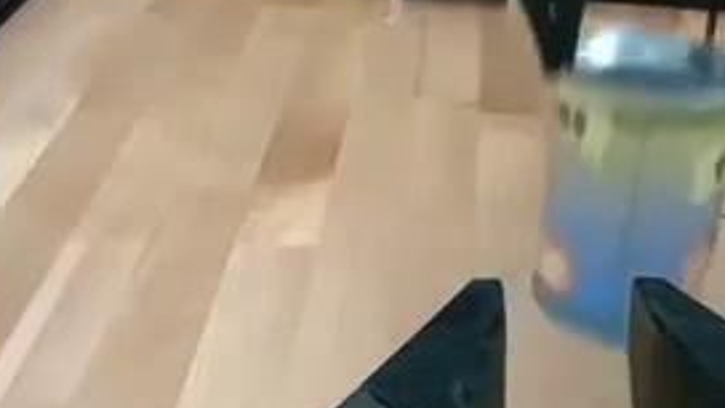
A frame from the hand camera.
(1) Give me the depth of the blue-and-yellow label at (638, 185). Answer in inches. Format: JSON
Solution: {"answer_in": 11.1}
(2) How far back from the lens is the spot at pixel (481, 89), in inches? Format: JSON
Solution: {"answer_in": 25.7}
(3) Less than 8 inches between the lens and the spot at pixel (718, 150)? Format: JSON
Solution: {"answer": false}
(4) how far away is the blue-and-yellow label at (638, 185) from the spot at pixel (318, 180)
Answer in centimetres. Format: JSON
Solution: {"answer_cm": 30.2}
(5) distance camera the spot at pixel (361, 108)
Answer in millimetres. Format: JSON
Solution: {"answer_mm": 630}
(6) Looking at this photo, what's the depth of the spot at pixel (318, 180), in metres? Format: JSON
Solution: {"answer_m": 0.560}
